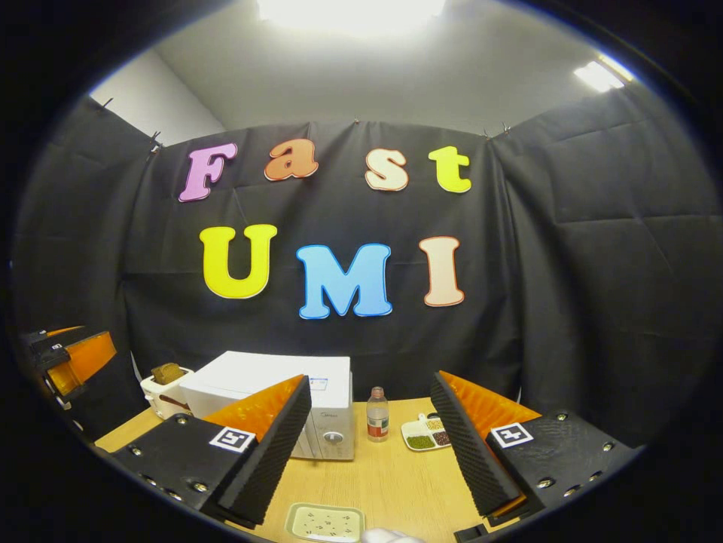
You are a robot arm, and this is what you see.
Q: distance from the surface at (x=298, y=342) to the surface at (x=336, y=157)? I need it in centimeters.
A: 85.9 centimetres
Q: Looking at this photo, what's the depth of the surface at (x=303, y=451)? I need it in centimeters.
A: 42.3 centimetres
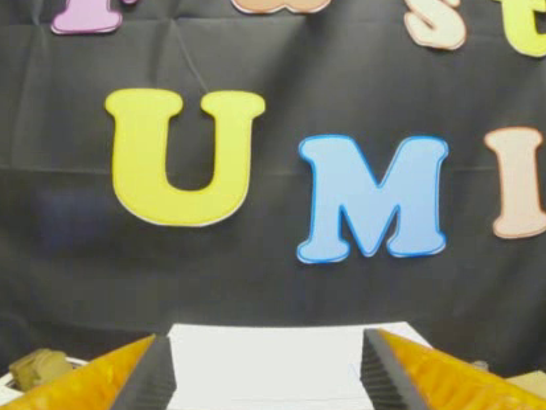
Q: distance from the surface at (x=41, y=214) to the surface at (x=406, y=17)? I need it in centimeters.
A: 107.0 centimetres
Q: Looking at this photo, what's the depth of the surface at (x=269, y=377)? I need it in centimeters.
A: 56.6 centimetres
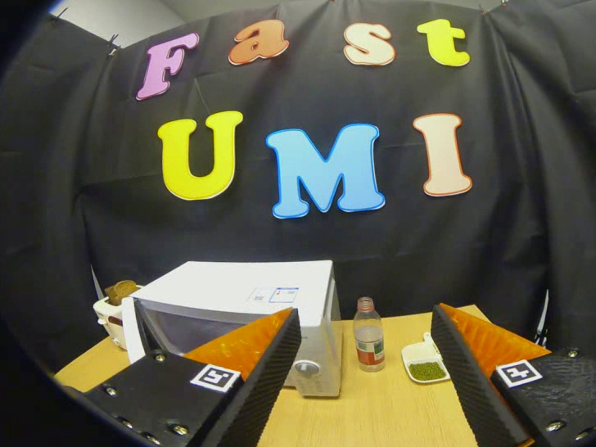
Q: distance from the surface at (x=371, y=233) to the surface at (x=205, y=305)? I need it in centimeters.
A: 52.2 centimetres
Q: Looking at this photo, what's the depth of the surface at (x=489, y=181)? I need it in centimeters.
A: 64.8 centimetres
